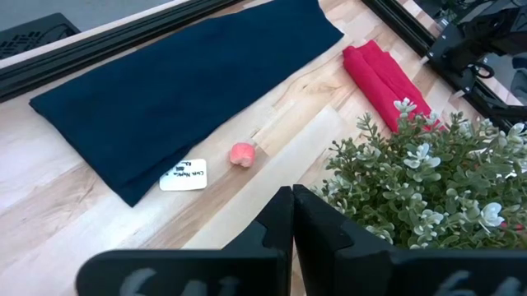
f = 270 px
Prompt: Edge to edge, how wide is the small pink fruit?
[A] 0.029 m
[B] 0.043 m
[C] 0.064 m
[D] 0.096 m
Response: A

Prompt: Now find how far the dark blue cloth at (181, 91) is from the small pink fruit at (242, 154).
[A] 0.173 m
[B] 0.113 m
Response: B

